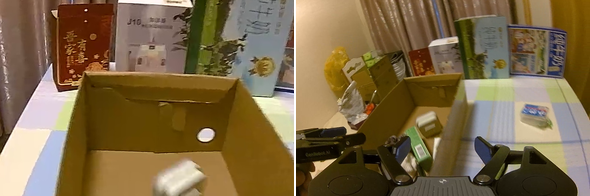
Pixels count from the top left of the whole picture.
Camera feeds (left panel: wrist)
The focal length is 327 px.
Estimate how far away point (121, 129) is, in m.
0.463
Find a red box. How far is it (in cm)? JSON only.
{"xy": [84, 47], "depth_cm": 58.1}
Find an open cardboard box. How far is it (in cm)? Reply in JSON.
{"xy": [278, 147], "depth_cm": 32.4}
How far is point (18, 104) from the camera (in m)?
1.637
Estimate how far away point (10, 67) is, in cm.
150.9
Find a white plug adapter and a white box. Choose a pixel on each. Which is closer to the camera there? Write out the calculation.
White plug adapter: pixel (179, 184), depth ≈ 35.7 cm
White box: pixel (151, 32), depth ≈ 56.9 cm
Compare the depths: 35.7 < 56.9
Closer: white plug adapter
